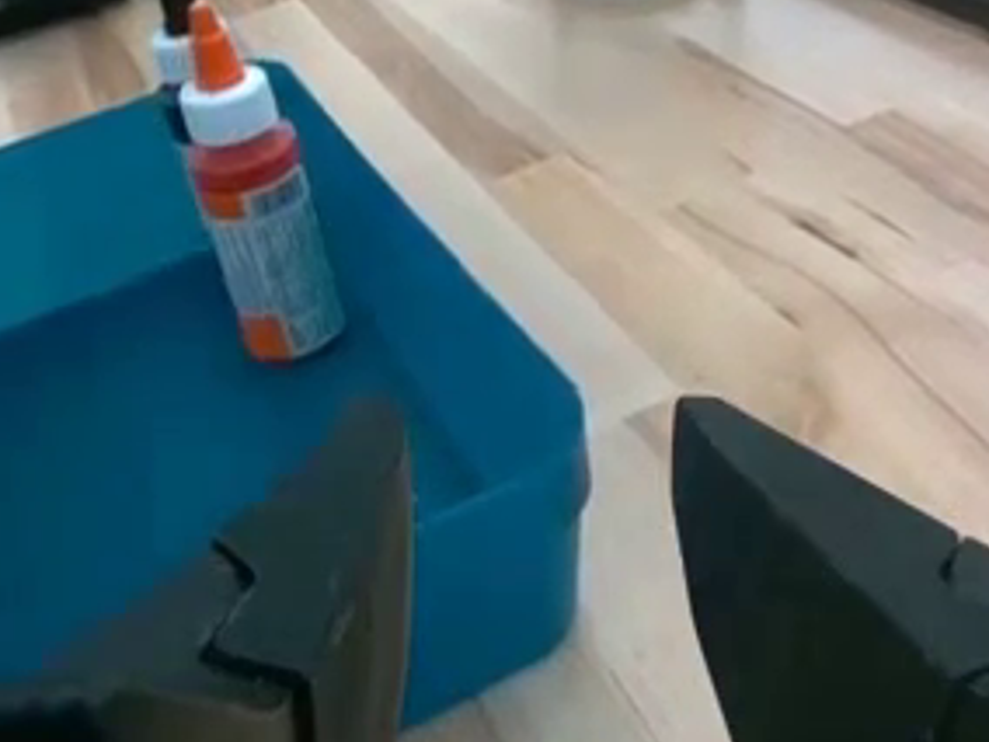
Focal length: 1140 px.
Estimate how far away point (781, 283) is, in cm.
37.4
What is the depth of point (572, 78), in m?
0.52
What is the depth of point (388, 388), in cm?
36.6
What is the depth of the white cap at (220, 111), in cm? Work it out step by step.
Actual span ≈ 2.7 cm
Opposite edges: (184, 122), (271, 96)
Span in the image = √((271 − 184)² + (122 − 96)²) = 91 px
Depth = focal length × actual span ÷ span in the image = 1140 × 2.7 ÷ 91 = 33.8 cm
